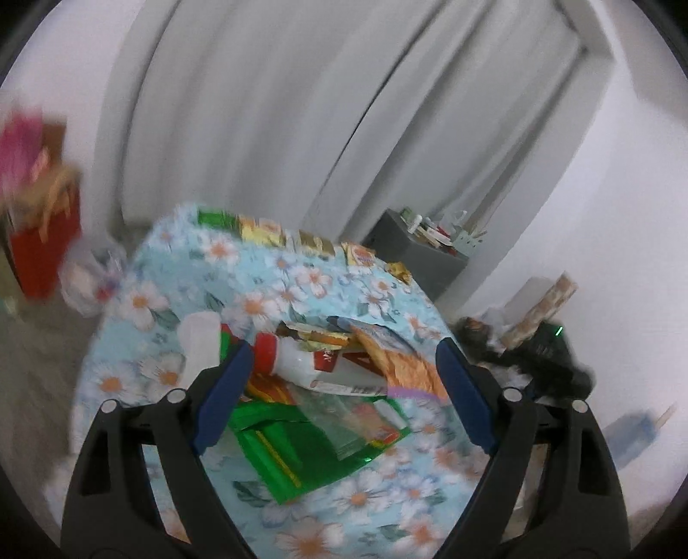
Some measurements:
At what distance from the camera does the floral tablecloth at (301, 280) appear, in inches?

about 17 inches

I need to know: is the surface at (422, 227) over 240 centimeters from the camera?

no

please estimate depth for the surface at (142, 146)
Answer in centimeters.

about 75 centimeters

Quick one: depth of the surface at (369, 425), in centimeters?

about 25 centimeters

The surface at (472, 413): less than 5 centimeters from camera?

no

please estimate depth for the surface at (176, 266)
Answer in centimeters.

about 30 centimeters

